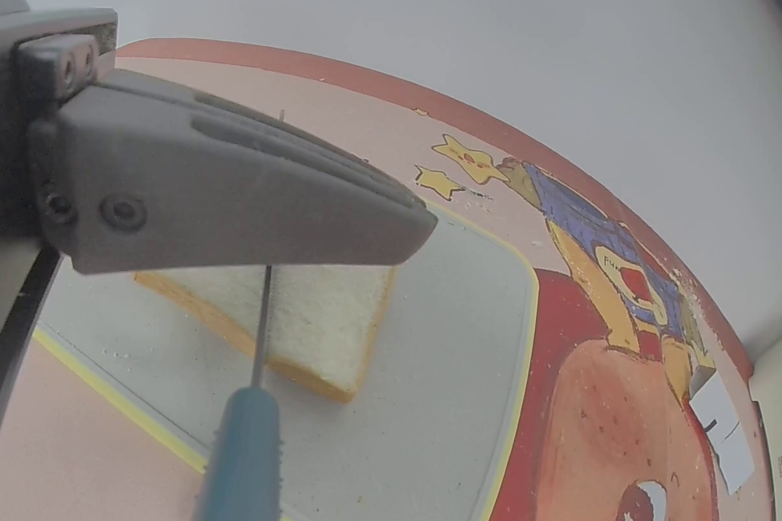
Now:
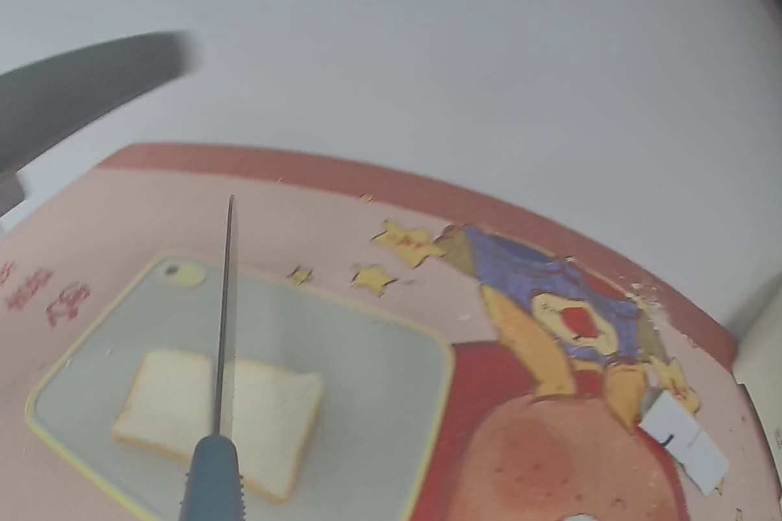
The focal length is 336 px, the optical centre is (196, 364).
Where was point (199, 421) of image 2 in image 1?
[233, 300]
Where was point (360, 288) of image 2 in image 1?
[426, 188]
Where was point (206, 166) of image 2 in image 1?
[238, 60]
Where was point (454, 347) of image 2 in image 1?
[535, 269]
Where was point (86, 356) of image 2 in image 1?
hidden
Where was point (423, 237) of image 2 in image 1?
[485, 159]
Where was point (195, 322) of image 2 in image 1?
hidden
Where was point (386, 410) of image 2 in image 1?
[472, 319]
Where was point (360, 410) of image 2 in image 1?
[443, 313]
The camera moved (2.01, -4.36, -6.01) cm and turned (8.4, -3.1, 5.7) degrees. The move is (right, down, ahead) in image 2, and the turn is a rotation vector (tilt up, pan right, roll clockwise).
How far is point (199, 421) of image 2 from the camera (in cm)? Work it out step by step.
Match in image 1: (233, 300)
Lens distortion: small
Corrected for the turn = (233, 300) rotated by (-8.4, 3.1, -5.7) degrees = (247, 345)
Shift in y = 345 − 421 = -76 px
Pixels from centre = 345 − 364 = -19 px
Depth = (focal length × move down − pixels from centre × move ahead) / shift = (336 × (-4.36) − (-19) × (-6.01)) / (-76) = (-1464.96 − 114.19) / (-76) = -1579.15 / (-76) = 20.8 cm
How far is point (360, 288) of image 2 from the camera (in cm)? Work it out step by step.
Match in image 1: (426, 188)
Lens distortion: too large to triangulate
Depth by eye ≈ 24.5 cm
